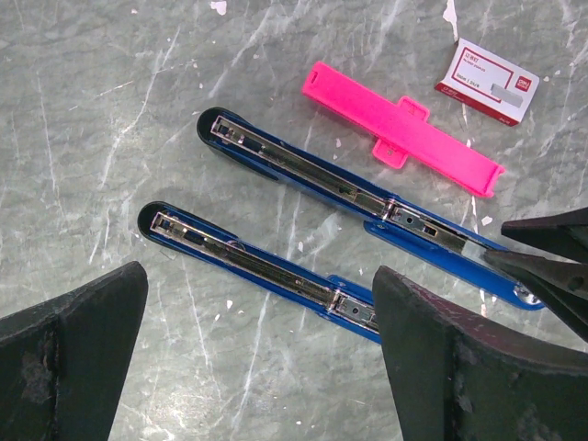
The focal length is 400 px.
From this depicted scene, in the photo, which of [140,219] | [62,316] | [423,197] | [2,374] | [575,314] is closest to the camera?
[2,374]

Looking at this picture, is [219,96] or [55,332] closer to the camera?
[55,332]

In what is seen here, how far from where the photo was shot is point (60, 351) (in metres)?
0.087

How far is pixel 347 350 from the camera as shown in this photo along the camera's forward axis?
297mm

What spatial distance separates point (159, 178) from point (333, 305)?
6.09 inches

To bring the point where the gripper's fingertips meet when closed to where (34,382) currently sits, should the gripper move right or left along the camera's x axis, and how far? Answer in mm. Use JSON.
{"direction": "left", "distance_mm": 39}

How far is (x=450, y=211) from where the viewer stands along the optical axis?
1.008ft

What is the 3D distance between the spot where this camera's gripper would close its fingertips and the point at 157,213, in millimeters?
147

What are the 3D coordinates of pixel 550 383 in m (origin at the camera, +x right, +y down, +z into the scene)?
(0.035, 0.022, 0.055)

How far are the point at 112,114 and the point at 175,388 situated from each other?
0.206 metres

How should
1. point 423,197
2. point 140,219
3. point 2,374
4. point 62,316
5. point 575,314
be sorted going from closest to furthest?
1. point 2,374
2. point 62,316
3. point 575,314
4. point 140,219
5. point 423,197

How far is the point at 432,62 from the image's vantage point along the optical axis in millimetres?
309

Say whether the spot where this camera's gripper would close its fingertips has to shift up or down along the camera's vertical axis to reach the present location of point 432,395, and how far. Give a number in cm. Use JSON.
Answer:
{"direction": "down", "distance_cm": 2.3}

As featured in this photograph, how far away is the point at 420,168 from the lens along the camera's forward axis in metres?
0.306

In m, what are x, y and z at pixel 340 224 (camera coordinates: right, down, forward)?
(0.034, 0.003, 0.299)

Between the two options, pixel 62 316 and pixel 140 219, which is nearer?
pixel 62 316

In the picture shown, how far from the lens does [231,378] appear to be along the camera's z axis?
28.8 cm

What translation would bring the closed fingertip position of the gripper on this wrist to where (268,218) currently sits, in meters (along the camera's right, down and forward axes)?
(-0.005, -0.020, 0.145)

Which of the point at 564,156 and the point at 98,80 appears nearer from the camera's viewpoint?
the point at 98,80

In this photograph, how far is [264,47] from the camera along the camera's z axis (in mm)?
297

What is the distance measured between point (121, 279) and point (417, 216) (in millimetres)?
210

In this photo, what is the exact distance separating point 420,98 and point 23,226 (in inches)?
12.22

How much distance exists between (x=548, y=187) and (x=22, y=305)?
0.406 meters

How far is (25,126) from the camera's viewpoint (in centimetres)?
27.9

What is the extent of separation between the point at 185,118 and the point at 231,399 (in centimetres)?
20.9

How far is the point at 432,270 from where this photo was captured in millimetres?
305

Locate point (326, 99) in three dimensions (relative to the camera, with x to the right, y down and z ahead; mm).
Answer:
(23, -84, 279)
